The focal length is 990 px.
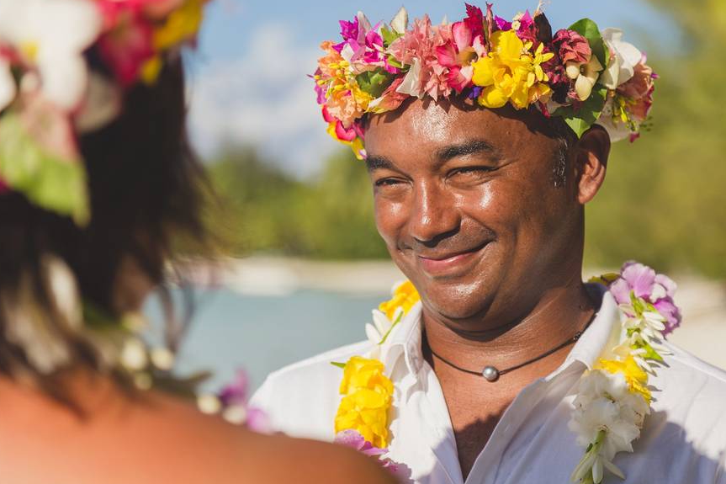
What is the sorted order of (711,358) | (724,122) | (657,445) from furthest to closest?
(724,122) > (711,358) > (657,445)

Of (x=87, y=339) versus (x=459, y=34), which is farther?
(x=459, y=34)

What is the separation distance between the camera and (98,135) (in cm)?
125

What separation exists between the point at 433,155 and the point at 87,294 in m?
1.60

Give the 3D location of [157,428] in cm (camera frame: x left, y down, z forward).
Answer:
(25, 23, 123)

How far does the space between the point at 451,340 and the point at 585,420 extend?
52 centimetres

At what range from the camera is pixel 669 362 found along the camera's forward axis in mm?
2798

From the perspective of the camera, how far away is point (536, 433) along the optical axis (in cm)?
269

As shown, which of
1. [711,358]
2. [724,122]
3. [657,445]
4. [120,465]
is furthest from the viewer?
[724,122]

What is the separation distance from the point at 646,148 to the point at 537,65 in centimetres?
2620

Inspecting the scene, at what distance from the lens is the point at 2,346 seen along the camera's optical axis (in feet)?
3.97

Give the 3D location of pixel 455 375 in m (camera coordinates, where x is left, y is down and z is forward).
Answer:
(-0.27, 0.40, 2.94)

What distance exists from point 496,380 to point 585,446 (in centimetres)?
37

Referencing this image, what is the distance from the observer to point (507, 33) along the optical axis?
277 centimetres

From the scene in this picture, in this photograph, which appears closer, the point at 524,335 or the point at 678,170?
the point at 524,335

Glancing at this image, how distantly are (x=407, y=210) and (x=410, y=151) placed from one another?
0.17 m

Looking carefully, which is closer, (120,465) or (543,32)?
(120,465)

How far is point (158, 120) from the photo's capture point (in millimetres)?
1317

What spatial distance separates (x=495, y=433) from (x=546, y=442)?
142 mm

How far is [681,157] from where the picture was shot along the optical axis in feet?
81.8

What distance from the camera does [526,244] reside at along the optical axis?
277 cm

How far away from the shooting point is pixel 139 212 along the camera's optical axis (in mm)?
1314

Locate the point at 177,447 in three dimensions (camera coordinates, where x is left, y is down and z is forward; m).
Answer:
(0.23, 0.25, 1.22)
